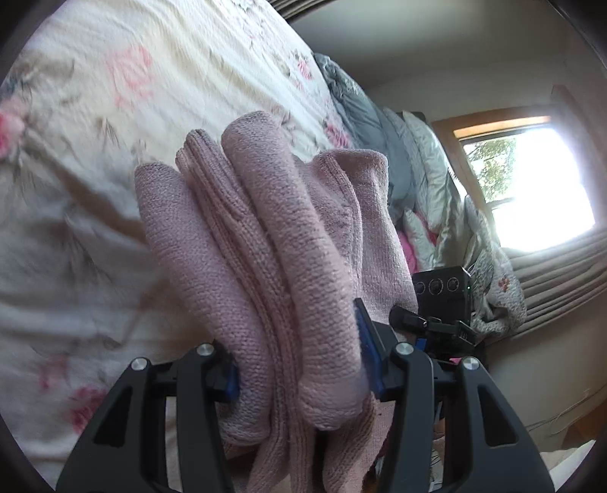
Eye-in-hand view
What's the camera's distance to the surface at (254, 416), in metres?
0.078m
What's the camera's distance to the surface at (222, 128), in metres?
0.222m
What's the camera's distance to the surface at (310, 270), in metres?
0.083m
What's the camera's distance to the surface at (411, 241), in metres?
0.851m
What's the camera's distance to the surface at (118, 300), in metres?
0.103m
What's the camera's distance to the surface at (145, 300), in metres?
0.122m
